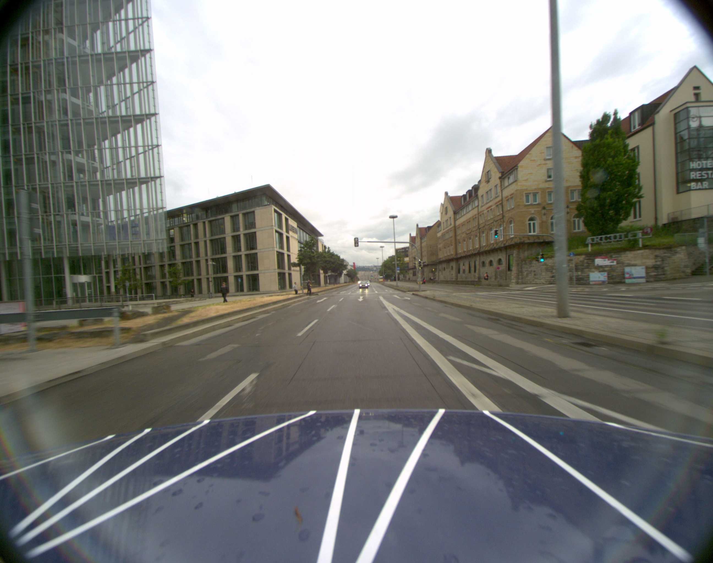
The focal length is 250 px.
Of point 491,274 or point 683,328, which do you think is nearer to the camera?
point 683,328

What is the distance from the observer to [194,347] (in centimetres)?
691

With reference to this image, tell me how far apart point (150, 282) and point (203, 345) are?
218 ft

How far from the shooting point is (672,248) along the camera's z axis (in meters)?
20.4

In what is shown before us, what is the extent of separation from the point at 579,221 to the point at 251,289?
50.6m

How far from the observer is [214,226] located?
48535mm

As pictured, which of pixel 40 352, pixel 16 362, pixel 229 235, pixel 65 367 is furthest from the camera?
pixel 229 235

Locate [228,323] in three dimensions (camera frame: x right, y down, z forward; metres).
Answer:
(-4.98, 1.52, 9.61)

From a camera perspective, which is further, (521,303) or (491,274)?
(491,274)

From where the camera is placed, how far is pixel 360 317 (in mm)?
11172

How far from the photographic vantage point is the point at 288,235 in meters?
49.4

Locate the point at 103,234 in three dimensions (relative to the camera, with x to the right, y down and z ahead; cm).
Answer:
(-3596, -705, 3536)

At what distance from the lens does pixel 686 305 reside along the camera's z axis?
446 inches

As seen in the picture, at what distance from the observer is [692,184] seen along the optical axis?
2422 cm

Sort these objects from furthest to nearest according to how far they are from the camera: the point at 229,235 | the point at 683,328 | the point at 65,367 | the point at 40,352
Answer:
the point at 229,235
the point at 683,328
the point at 40,352
the point at 65,367

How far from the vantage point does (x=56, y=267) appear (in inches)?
1217

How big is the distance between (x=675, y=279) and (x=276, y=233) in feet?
152

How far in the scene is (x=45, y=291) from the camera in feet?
102

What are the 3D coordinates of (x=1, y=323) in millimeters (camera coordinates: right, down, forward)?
(-8377, 934, 5886)

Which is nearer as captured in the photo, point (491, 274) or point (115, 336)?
point (115, 336)

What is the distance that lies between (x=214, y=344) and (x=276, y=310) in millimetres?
7427

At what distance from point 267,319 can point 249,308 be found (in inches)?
80.4

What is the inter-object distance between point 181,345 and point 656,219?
42.1 m
